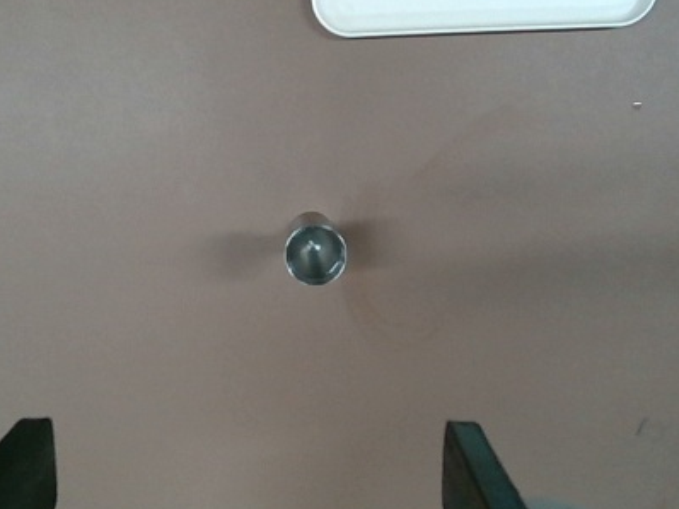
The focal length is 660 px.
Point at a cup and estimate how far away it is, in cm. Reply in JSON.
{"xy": [314, 255], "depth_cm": 50.8}
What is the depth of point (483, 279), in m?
0.625
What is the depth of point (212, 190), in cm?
61.2
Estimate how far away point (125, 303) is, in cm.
62.5
